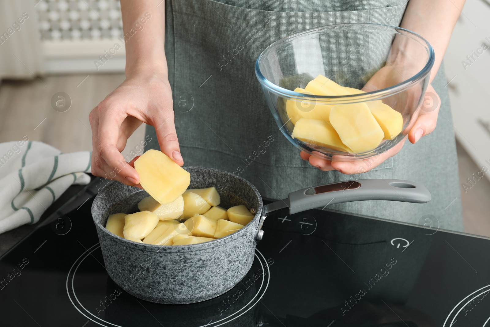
- Looking at this photo, what's the depth of the saucepan rim, in metres?
- Measured from the camera, the saucepan rim is 0.579 m away.
- Looking at this photo, what's the depth of the potato chunk at (318, 134), in metres?
- Measured from the camera, the potato chunk at (318, 134) is 0.635 m away.
- Looking at this photo, what's the depth of the glass bowl, in metres?
- Measured from the camera, the glass bowl is 0.747 m away.
